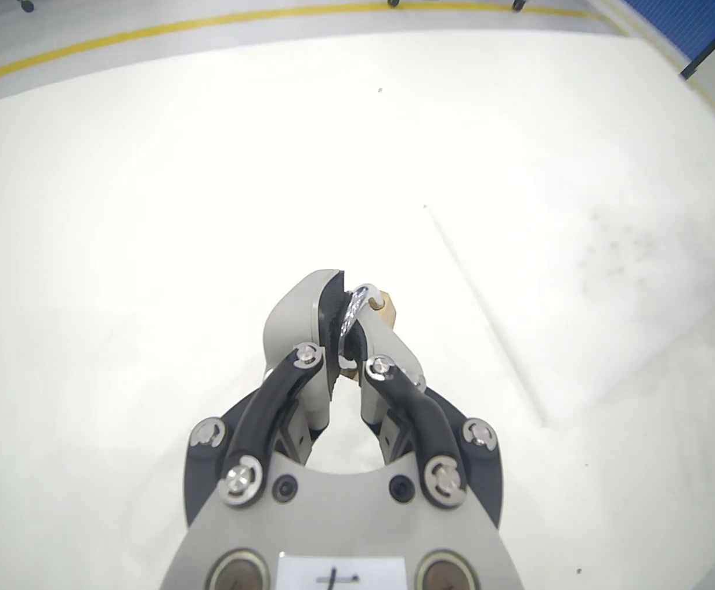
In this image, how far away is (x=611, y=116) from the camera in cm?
32.3

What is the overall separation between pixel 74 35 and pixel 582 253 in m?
2.296

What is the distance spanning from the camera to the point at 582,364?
8.34 inches

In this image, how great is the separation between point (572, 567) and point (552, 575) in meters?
0.017

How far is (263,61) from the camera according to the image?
0.252 metres

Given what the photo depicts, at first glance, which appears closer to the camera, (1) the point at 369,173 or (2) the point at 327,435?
(2) the point at 327,435

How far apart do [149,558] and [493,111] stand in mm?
446

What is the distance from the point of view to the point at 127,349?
0.527ft

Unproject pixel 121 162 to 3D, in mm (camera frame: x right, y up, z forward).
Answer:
(-179, 100, 195)

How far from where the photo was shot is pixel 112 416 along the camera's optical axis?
14.9 cm

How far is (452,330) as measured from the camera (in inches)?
7.93

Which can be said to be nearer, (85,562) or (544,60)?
(85,562)

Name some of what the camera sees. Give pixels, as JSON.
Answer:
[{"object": "shackle", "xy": [359, 298]}, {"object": "white one-character label", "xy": [339, 578]}, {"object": "lock", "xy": [389, 310]}]

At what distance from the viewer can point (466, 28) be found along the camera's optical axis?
63.49 inches

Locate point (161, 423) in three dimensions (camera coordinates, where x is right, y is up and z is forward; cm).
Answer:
(-11.5, -7.5, 15.3)

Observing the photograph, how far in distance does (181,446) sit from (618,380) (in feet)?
1.038

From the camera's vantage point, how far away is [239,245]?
192mm
